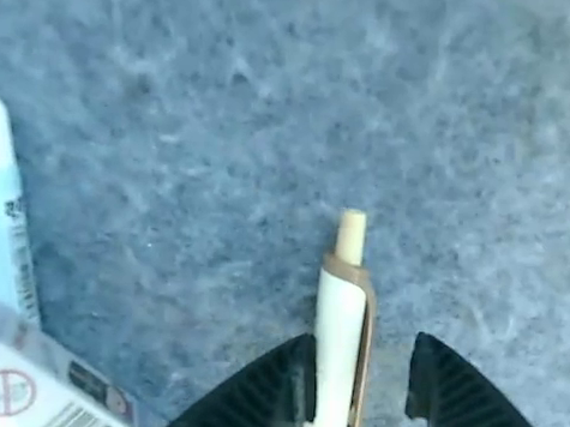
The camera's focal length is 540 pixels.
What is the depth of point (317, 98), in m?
0.112
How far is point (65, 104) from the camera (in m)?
0.112
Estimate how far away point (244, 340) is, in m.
0.128
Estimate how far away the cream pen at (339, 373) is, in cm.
12.1
